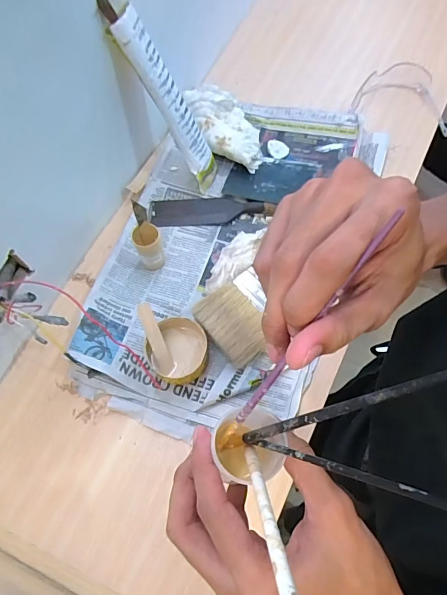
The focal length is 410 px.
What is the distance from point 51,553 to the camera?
1.529ft

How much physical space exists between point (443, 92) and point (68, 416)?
83.5cm

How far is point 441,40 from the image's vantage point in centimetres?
88.2

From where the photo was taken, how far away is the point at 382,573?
0.640 feet

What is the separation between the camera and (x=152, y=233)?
23.78 inches

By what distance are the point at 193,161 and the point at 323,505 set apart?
0.551 metres

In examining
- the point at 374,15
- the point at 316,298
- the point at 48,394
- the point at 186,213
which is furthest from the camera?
the point at 374,15

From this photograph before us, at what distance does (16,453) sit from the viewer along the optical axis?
1.706 feet

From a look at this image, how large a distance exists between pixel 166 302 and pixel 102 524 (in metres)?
0.311

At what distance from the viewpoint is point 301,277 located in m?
0.174

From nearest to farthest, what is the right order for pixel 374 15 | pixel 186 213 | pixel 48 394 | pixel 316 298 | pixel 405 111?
pixel 316 298, pixel 48 394, pixel 186 213, pixel 405 111, pixel 374 15

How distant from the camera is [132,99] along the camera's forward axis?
25.98 inches

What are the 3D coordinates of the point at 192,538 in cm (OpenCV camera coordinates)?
(-1.7, 13.3, 20.9)

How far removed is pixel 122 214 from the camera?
669mm

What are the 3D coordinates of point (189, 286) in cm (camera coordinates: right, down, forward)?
(-5.0, -1.5, 61.4)

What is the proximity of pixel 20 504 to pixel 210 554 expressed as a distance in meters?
0.404

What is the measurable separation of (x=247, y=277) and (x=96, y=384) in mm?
257

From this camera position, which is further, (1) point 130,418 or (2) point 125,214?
(2) point 125,214

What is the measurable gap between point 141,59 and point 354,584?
0.583 m

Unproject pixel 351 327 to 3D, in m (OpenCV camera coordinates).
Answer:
(0.059, 0.014, 0.186)

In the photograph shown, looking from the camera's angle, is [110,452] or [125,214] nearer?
[110,452]

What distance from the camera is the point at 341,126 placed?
70.6 cm

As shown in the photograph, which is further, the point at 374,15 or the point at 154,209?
the point at 374,15
